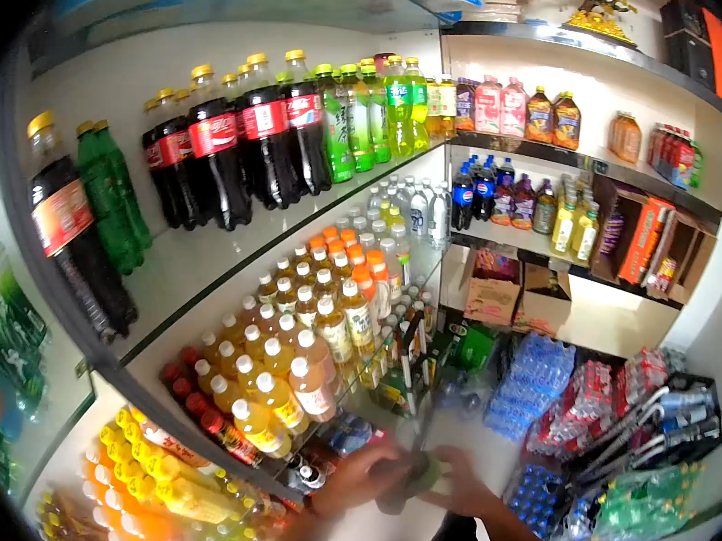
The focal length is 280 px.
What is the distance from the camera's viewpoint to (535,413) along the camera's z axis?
1.130 m

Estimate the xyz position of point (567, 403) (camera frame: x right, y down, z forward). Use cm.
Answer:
(106.6, 69.9, 105.2)

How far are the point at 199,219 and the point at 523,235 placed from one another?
118.7 cm

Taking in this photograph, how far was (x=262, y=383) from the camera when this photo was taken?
444 millimetres

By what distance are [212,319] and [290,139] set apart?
44.4 cm

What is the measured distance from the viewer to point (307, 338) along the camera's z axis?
1.706 feet

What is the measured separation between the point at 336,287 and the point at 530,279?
3.138 ft

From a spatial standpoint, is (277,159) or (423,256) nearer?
(277,159)

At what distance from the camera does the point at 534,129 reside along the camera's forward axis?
2.387ft

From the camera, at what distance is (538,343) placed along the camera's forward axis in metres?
1.058

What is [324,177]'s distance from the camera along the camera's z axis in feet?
1.429

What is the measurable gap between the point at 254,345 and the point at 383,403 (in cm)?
108.5

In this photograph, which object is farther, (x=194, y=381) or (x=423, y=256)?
(x=423, y=256)

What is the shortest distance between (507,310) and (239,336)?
1.146m

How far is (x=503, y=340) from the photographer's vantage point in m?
1.718

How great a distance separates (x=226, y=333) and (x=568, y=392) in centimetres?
155.2

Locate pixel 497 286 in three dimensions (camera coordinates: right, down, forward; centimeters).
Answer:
(62.0, 7.4, 117.7)

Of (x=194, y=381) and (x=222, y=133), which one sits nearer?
(x=222, y=133)

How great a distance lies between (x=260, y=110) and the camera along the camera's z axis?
0.320 m

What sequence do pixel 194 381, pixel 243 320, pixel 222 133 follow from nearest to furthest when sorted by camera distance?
pixel 222 133
pixel 194 381
pixel 243 320

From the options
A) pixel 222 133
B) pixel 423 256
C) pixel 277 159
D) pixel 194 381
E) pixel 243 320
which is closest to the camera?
pixel 222 133

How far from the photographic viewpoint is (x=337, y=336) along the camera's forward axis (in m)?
0.566

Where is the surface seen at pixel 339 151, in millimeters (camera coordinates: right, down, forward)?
(-39, -204, 454)
